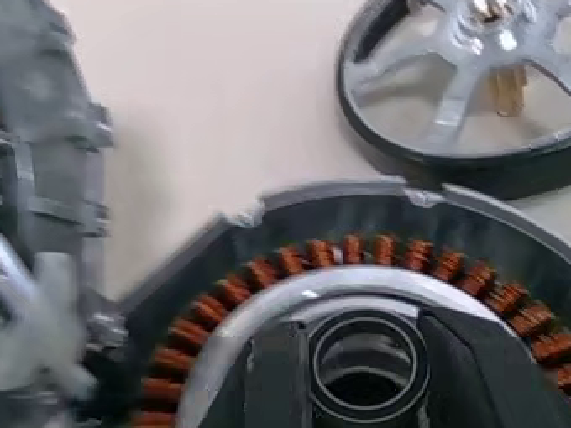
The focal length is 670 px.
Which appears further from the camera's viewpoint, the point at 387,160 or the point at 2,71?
the point at 387,160

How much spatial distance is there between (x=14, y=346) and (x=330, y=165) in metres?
0.095

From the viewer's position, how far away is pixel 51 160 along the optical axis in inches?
4.09

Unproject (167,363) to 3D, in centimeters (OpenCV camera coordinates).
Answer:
(-2.0, 2.6, 11.2)

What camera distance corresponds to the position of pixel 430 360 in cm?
9.8

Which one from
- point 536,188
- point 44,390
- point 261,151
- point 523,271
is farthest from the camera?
point 261,151

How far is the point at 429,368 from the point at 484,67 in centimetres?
8.3

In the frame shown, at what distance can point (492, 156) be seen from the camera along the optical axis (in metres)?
0.142

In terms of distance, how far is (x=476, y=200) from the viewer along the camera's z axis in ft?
0.405

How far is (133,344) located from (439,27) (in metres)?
0.109

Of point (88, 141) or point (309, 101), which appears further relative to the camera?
point (309, 101)

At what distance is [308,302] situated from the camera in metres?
0.117

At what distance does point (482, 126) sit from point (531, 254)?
0.056m

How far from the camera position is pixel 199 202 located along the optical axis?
0.162 m

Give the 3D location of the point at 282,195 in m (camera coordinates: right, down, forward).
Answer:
(0.000, -0.003, 0.128)

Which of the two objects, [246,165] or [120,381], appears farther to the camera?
[246,165]

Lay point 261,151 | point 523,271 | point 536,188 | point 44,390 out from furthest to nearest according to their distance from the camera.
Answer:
point 261,151
point 536,188
point 523,271
point 44,390

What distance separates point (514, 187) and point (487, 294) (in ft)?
0.130

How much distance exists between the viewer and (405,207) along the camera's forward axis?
5.06 inches

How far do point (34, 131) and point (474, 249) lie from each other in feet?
0.261

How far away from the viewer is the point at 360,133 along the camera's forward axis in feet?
0.534

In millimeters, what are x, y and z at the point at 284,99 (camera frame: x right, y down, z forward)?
(0, -30, 182)

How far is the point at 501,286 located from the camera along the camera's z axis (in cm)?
11.9
